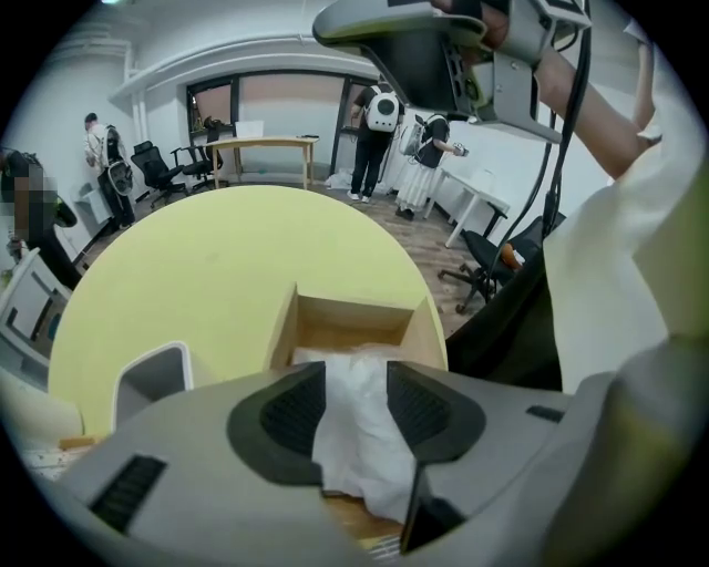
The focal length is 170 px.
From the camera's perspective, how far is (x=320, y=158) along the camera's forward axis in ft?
7.521

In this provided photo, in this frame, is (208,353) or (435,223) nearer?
(208,353)

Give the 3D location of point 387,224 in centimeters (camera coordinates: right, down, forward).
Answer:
(37.9, -66.2, 187.8)

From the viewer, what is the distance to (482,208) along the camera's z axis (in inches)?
67.88

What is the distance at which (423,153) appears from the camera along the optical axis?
4.960ft

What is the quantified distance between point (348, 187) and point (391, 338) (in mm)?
2695

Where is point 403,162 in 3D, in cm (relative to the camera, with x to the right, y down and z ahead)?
(82.4, -200.0, 239.7)

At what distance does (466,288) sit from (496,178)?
1.435 metres

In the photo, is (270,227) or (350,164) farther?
(350,164)

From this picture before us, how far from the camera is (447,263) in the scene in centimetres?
159.2

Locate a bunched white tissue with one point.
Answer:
[359, 433]

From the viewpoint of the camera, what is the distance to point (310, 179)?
2303 millimetres

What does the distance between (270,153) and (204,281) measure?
9.804 ft

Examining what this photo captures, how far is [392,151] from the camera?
7.474ft

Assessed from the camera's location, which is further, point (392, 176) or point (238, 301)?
point (392, 176)

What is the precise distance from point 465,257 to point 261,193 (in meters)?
2.092

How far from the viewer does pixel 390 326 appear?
16.7cm

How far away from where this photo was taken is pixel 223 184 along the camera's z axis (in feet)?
6.345

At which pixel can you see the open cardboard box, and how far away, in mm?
[353,320], 162 mm
